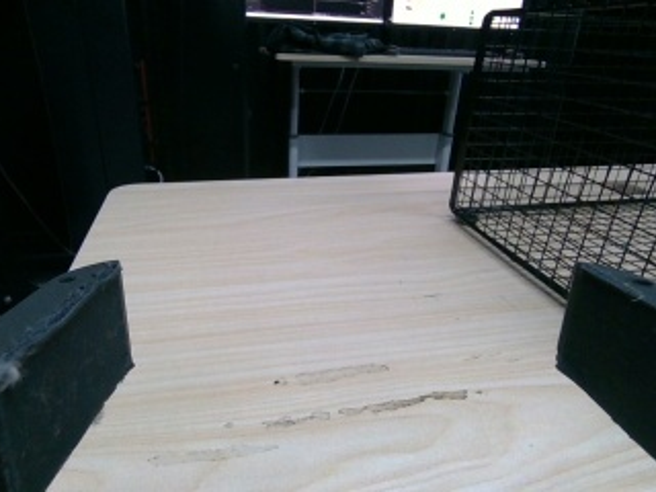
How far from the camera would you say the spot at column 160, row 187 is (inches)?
Approximately 17.6 inches.
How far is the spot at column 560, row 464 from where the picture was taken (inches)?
Approximately 7.0 inches.
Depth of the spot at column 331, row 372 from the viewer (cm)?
Approximately 21.9 centimetres.
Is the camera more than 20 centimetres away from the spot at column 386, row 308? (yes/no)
Yes.
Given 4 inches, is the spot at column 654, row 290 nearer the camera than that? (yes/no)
Yes.
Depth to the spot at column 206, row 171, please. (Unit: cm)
Approximately 197.2 centimetres.
